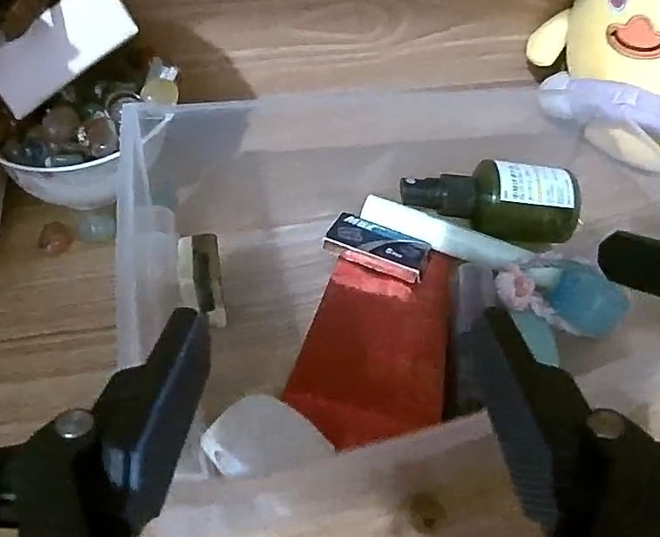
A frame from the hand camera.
The camera sees the point at 36,97 at a depth of 8.3 in.
The point at 442,248 is at a depth of 10.4 in.
Of the two, the point at 247,526 and the point at 201,14, the farther is the point at 201,14.
The image puts the point at 531,57 at a depth of 14.9 in.
Along the camera's viewing axis, the point at 482,123 is 10.5 in out.
